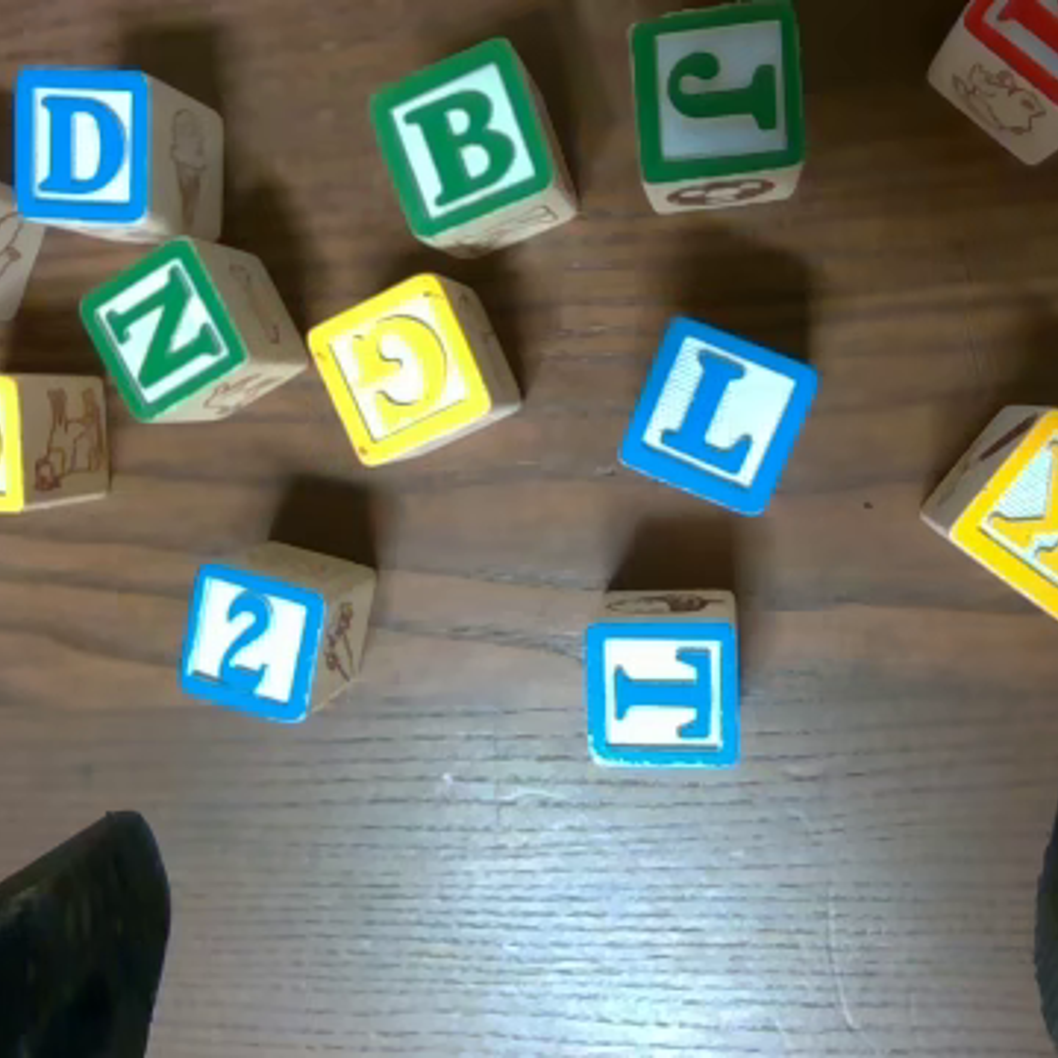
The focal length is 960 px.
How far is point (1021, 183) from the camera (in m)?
0.195
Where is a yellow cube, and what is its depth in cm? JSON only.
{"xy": [407, 351], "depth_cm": 18.8}
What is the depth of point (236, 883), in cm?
24.4
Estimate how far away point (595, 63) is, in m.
0.205
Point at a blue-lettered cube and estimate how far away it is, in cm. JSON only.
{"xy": [721, 412], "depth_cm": 18.1}
